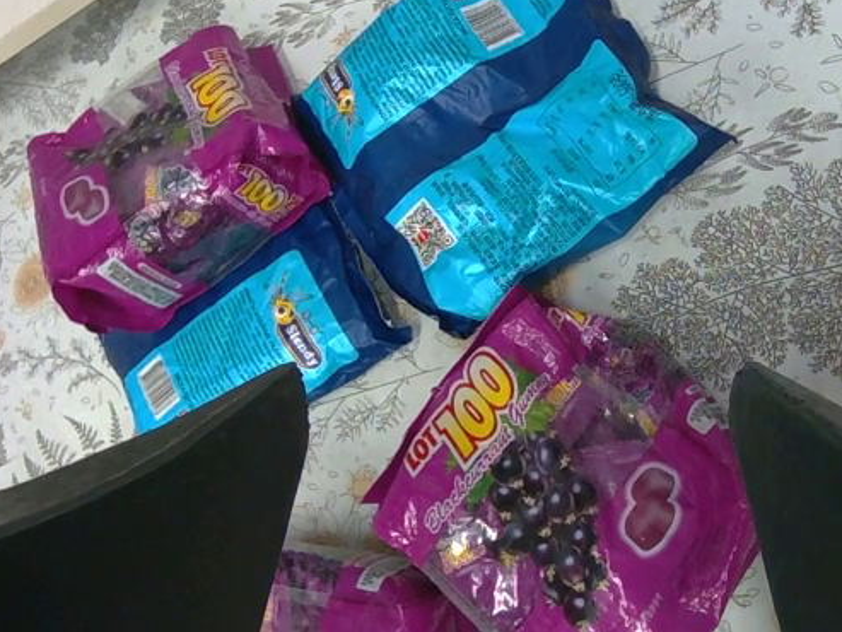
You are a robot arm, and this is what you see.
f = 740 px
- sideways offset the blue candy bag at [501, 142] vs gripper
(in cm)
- Left by 1.0 cm.
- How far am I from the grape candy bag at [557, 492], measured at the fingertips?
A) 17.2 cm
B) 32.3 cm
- A
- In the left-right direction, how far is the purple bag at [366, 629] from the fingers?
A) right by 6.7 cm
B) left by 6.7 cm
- B
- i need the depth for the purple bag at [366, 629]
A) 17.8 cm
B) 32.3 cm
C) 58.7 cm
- B
